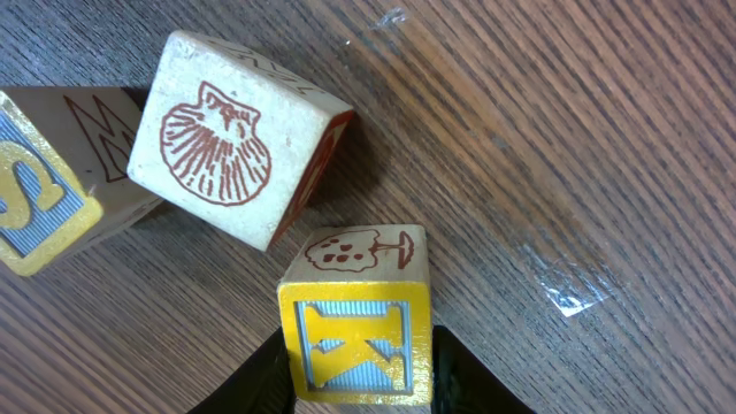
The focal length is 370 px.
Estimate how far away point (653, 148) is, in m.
0.087
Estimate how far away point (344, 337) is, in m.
0.075
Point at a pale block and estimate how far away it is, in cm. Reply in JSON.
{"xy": [353, 288], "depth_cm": 7.1}
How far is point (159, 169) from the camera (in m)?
0.068
